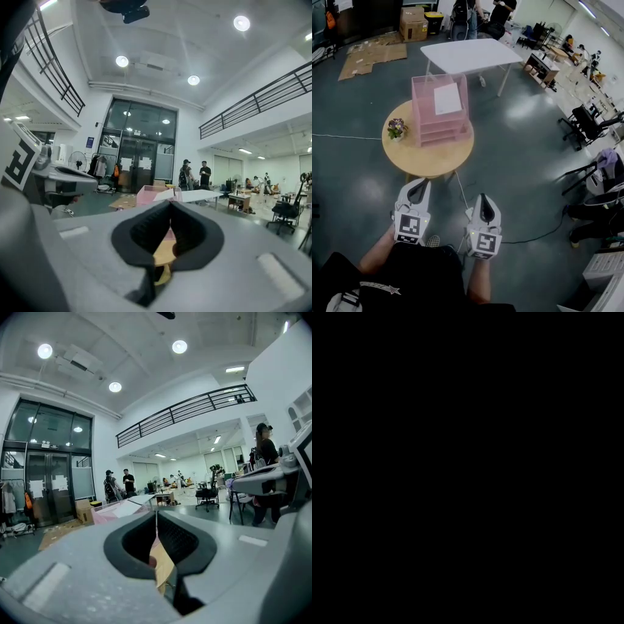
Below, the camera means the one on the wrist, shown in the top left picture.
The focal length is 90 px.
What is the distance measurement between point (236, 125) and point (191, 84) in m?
2.78

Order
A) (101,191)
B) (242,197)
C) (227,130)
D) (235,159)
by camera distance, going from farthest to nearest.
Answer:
(235,159), (101,191), (227,130), (242,197)

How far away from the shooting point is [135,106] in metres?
4.35

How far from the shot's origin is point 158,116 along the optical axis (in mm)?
4505

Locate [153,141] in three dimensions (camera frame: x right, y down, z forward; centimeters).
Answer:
(-10.7, -69.7, 427.6)

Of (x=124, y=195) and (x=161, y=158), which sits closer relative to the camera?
(x=124, y=195)

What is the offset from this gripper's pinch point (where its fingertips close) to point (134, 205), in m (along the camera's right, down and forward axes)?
(-0.715, 1.452, 2.556)

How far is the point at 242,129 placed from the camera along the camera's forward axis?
1.96 meters

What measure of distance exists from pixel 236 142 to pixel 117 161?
4.97m

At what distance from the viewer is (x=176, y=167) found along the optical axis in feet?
13.50

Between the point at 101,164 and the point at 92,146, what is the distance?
0.89 metres

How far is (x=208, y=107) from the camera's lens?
12.920ft

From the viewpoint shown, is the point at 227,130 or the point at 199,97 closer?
the point at 227,130

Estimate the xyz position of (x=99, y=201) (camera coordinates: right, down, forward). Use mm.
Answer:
(-1787, 1399, 2530)

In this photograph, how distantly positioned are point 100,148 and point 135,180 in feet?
6.93

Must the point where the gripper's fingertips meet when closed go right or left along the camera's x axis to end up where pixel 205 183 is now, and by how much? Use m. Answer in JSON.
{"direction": "right", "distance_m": 1.905}

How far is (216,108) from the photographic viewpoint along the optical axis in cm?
332.8

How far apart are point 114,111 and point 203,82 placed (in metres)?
4.37

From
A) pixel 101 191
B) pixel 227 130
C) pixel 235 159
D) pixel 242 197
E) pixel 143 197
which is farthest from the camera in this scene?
pixel 235 159

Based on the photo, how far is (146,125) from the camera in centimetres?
434.1

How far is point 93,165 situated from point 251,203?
6.80 meters

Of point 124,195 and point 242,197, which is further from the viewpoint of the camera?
point 124,195

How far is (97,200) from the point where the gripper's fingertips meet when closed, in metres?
3.44

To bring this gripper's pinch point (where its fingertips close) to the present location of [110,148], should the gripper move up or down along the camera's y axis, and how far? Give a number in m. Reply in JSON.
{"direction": "up", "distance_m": 0.383}

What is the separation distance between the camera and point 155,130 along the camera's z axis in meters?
4.38

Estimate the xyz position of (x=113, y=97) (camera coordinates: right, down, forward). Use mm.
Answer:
(-2242, -2919, 4131)

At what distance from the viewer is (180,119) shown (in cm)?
436.4
